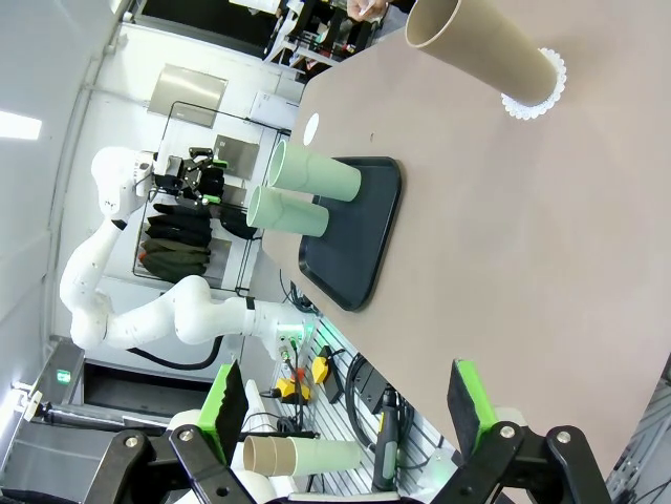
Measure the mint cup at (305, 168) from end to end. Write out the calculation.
Real size ≈ 17.1 cm
Edges: (270, 162), (360, 179)
Size in pixels = sqrt((360 - 270)^2 + (179 - 162)^2) = 92 px
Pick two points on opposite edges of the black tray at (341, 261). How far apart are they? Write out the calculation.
Real size ≈ 26.3 cm
Edges: (328, 295), (368, 158)
Size in pixels = sqrt((368 - 328)^2 + (295 - 158)^2) = 143 px
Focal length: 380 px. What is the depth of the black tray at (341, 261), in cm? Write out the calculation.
Distance from the camera = focal length * real size / size in pixels = 380 * 26.3 / 143 = 69.9 cm
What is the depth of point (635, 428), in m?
0.215
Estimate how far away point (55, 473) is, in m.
2.193
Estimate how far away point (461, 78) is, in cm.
48.2
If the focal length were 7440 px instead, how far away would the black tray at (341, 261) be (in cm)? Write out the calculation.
Distance from the camera = focal length * real size / size in pixels = 7440 * 26.3 / 143 = 1368.3 cm
